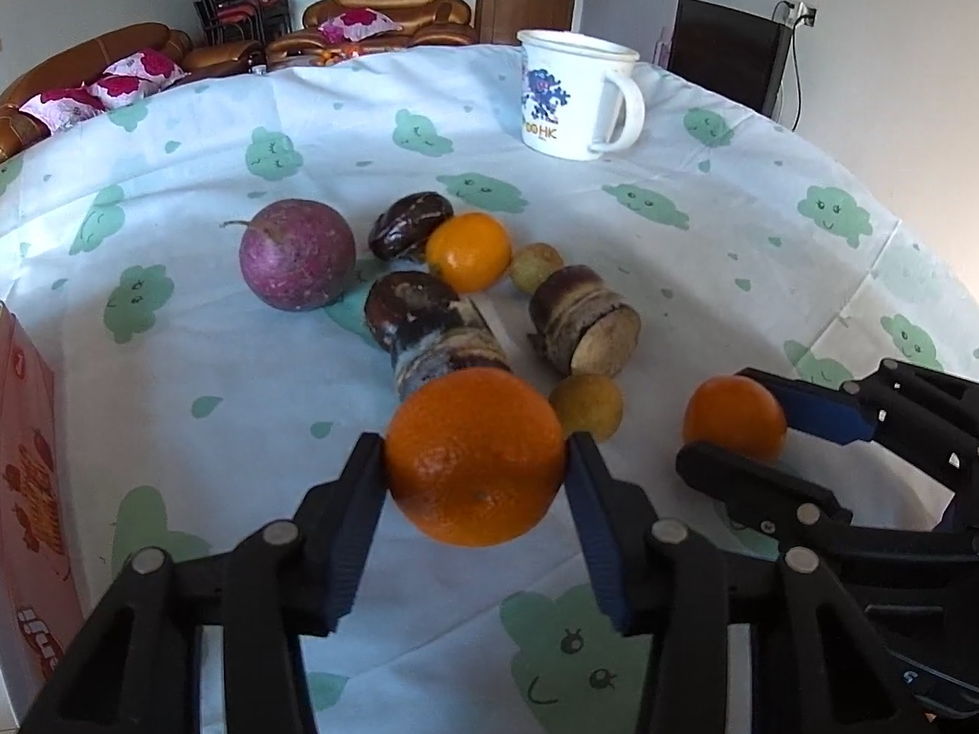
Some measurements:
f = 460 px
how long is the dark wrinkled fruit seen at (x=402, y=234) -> 40 mm
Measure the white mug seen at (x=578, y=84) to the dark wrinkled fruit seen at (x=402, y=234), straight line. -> 199 mm
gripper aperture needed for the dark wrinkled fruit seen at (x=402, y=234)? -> 24 mm
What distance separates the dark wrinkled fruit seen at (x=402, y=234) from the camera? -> 211 mm
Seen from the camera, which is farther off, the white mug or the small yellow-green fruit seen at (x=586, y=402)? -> the white mug
